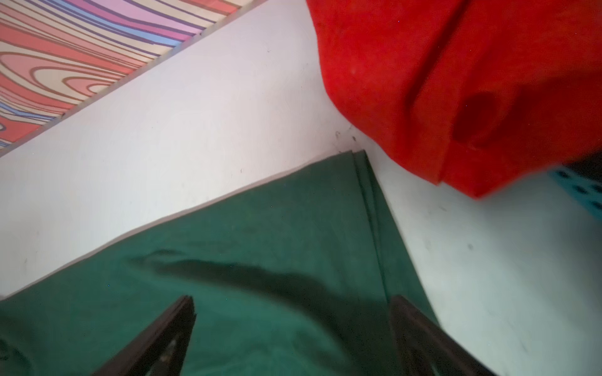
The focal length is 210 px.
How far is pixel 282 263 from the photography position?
7.43 inches

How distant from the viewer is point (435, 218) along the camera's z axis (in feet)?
0.521

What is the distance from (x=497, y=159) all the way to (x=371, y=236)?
0.092 m

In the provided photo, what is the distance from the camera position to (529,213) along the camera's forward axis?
0.463ft

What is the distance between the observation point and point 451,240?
6.04 inches

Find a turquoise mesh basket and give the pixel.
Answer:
(579,185)

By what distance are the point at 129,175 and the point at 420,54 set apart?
1.078ft

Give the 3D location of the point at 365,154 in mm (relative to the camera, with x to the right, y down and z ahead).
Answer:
(64, -26, 182)

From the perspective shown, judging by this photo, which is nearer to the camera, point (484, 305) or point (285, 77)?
point (484, 305)

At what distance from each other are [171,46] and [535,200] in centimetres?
42.9

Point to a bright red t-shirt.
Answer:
(456, 81)

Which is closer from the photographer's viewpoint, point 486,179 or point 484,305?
point 486,179

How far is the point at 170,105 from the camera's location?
272 mm

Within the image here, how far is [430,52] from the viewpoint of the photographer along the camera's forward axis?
0.266ft

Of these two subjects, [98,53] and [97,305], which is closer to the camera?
[97,305]

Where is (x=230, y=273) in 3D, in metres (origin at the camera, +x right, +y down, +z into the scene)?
(-0.058, 0.078, 0.204)

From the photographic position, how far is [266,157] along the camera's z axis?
0.215 meters

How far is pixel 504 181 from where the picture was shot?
0.324 ft

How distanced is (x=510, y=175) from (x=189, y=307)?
0.500ft
